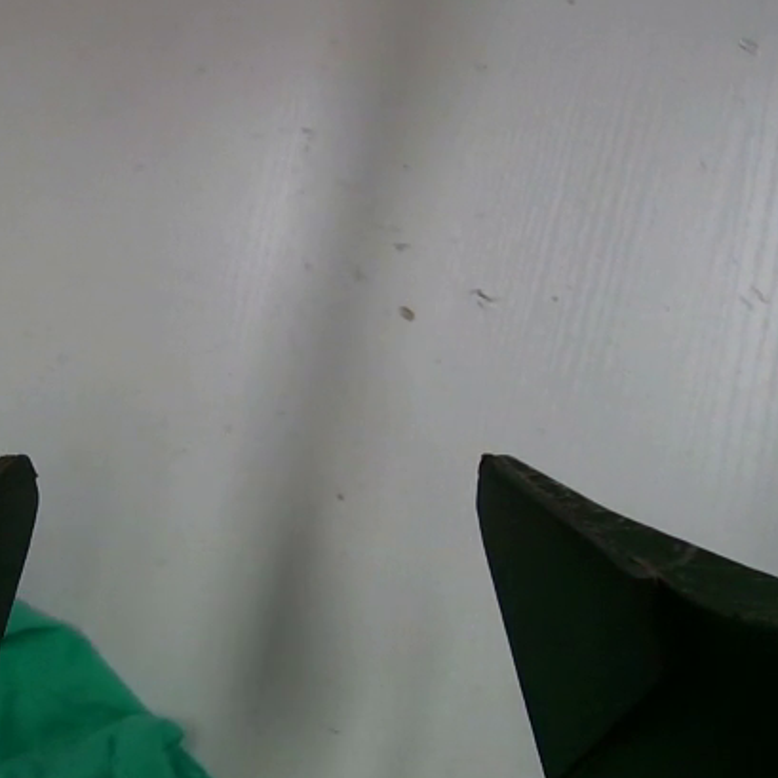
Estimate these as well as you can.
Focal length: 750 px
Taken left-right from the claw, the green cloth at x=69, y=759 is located 6.8 centimeters left.
